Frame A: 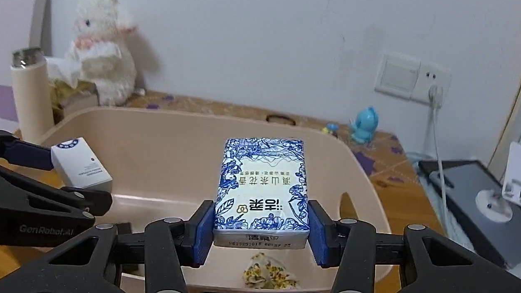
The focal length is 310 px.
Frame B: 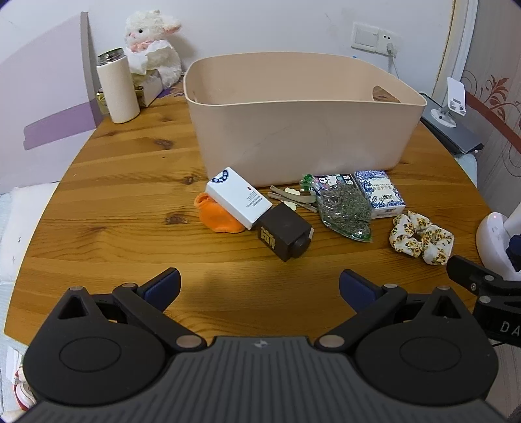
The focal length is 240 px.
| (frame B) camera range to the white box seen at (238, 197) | 23 cm. |
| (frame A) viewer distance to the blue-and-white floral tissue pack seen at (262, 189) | 13 cm. |
